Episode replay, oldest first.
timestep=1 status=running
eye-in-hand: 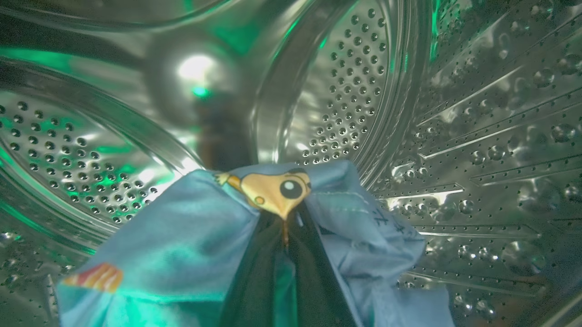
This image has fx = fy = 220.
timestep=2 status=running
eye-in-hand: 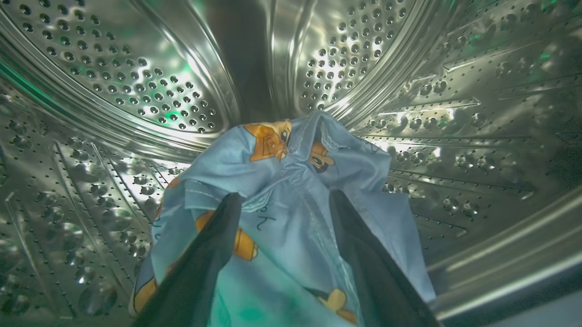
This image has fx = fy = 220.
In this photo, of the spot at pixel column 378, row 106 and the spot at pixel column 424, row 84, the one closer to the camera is the spot at pixel column 424, row 84.
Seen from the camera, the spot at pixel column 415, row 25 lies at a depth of 25.7 cm.
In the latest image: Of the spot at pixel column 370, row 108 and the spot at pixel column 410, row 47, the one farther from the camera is the spot at pixel column 370, row 108.
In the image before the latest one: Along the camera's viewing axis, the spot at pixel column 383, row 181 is 30.6 cm out.
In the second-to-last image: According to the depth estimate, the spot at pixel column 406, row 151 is 27.8 cm from the camera.
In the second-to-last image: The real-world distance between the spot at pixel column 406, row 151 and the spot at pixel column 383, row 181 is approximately 5.2 cm.
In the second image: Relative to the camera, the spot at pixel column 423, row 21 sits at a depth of 25.3 cm.
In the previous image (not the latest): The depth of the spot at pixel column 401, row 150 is 28.3 cm.
